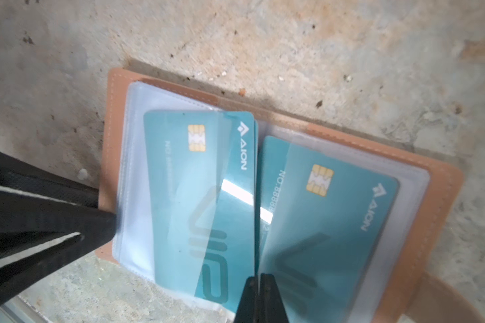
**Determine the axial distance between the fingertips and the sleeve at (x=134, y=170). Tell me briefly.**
3.9 centimeters or so.

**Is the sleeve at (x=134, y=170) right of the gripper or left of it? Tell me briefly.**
Confirmed: left.

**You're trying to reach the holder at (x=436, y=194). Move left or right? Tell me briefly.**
I'm going with right.

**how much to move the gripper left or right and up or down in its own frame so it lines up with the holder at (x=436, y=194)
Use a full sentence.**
It's 6.9 centimeters to the right and 3.8 centimeters up in the gripper's frame.

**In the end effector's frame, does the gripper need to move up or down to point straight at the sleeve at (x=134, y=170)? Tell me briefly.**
Go up.

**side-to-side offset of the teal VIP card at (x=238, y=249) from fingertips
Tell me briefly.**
Should be 0.8 centimeters to the left.

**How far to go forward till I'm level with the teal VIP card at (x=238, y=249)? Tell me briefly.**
1.3 centimeters ahead.

